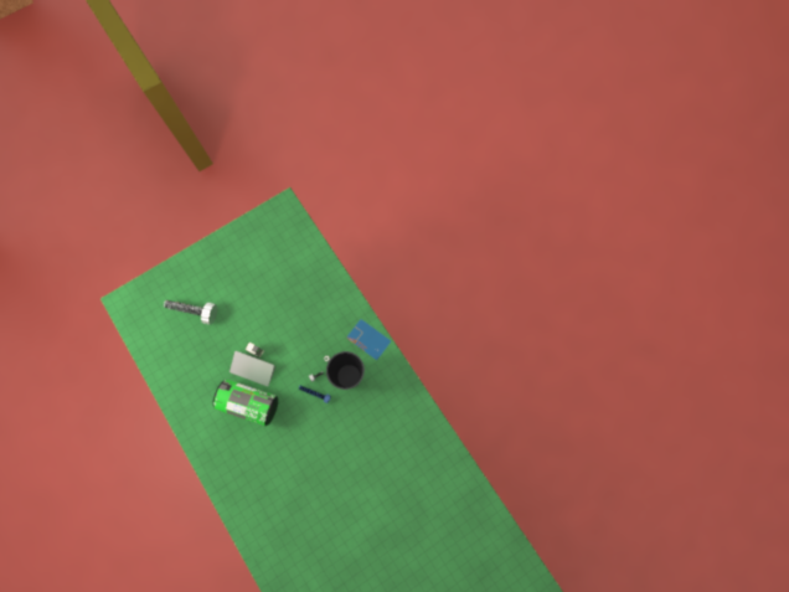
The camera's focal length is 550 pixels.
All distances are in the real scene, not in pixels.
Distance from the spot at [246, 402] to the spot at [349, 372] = 22.6 centimetres
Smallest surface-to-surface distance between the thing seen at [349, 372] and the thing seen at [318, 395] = 2.8 centimetres
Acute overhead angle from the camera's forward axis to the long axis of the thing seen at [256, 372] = 72°
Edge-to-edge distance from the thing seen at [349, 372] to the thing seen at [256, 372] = 13.2 centimetres
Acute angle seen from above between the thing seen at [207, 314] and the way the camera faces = 79°
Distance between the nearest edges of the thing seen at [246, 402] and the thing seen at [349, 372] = 12.3 centimetres
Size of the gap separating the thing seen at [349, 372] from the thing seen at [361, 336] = 3.7 centimetres
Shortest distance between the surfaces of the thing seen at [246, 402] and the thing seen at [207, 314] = 13.2 centimetres
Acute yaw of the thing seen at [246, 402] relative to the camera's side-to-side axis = 18°
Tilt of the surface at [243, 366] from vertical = 61°
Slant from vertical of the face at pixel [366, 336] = 90°
